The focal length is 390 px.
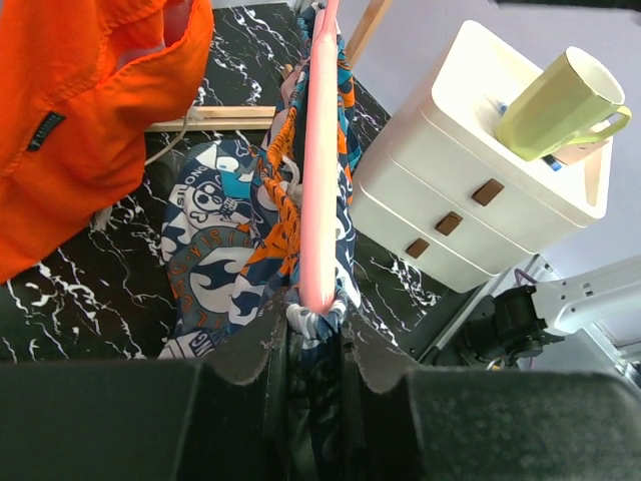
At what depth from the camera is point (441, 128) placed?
46.2 centimetres

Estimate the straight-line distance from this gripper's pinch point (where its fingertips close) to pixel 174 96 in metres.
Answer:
0.258

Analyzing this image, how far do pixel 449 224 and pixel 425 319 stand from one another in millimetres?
159

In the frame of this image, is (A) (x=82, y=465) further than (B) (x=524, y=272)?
No

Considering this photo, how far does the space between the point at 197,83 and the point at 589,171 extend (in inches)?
20.01

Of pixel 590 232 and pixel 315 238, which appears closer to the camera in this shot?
pixel 315 238

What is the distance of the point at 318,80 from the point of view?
150 millimetres

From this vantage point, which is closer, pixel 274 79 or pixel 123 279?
pixel 123 279

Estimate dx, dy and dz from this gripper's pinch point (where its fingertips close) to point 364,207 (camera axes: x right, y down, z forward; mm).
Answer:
(67, -75, 453)

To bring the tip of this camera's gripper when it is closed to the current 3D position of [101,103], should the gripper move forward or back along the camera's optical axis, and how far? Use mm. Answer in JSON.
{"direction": "forward", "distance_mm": 129}

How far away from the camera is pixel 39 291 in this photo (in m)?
0.417

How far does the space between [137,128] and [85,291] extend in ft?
0.682

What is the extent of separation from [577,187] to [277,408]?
552 mm

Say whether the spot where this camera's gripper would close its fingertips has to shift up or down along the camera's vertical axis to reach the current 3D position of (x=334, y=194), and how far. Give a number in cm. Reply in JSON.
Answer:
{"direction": "up", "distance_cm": 3.5}

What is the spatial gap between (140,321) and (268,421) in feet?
1.392

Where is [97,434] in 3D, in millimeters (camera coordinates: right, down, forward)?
(-18, 15, 30)

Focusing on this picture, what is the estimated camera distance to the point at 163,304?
1.522 ft

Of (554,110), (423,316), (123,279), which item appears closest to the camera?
(554,110)

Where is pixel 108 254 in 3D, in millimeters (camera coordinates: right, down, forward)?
(-256, 12, 465)

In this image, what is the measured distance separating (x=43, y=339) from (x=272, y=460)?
42.5 centimetres

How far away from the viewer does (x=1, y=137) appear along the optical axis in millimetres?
267

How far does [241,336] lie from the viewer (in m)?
0.094

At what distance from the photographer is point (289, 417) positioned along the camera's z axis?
0.110m

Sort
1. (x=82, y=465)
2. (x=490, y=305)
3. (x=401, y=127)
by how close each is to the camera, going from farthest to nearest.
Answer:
(x=490, y=305), (x=401, y=127), (x=82, y=465)

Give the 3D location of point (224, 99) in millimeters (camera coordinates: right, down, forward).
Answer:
(-166, -247, 664)

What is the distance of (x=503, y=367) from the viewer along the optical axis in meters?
0.595

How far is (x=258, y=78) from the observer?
727 millimetres
